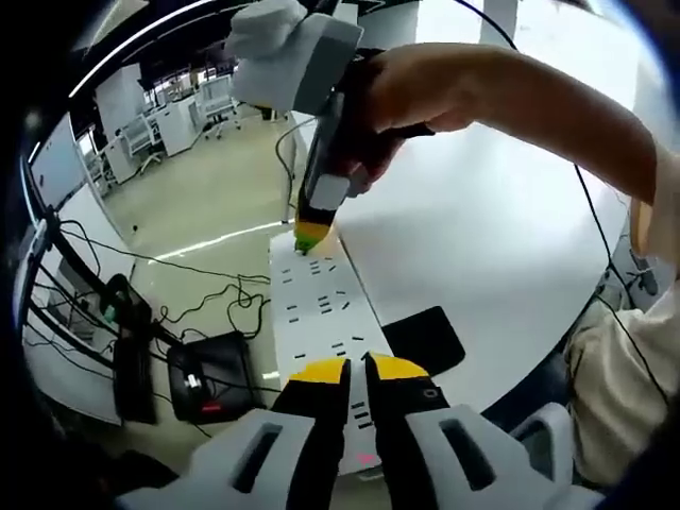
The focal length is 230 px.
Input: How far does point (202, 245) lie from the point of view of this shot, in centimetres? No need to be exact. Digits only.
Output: 117
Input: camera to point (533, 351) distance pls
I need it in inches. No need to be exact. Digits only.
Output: 6
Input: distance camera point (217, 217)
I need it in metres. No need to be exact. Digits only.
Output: 1.34
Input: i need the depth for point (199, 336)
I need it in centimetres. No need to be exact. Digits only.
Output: 82
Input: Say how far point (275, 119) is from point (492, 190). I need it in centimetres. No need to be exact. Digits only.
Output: 340
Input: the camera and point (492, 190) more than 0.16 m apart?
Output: Yes
